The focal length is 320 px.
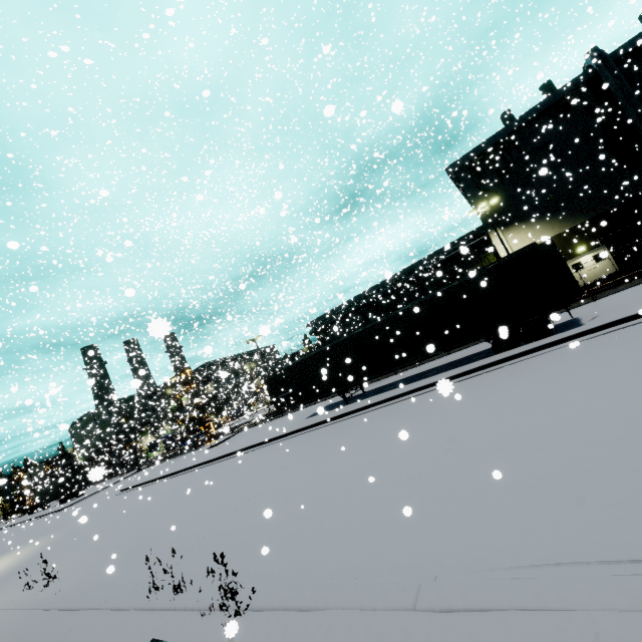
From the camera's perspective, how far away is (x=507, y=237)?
30609 millimetres

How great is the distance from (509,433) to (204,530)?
8.39 meters

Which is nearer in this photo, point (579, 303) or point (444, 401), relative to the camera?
point (444, 401)

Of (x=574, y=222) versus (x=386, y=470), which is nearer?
(x=386, y=470)

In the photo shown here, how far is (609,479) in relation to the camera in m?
4.11

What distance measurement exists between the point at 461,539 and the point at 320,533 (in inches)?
111

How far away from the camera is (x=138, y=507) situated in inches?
683

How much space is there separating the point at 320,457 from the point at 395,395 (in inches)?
214

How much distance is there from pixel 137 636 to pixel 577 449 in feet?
23.9

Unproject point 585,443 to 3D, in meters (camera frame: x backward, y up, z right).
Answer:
(-5.13, -1.96, 4.22)

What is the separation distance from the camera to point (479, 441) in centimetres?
689

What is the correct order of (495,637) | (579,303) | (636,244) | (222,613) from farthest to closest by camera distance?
(636,244)
(579,303)
(222,613)
(495,637)

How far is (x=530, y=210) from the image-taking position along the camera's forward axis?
29.4m

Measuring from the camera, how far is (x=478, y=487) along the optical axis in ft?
17.2

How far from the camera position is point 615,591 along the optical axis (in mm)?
2477

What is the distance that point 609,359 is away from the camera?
8336 mm

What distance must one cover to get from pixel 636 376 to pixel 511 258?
7774 mm

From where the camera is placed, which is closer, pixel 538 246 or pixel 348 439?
pixel 348 439

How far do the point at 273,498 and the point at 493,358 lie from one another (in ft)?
33.8

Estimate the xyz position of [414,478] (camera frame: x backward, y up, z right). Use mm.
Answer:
(-6500, -3199, 1899)

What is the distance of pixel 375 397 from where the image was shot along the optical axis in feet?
55.5

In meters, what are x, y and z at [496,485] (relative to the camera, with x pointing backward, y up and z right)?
(-5.09, -2.60, 2.78)

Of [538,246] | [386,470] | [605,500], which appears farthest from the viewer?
[538,246]
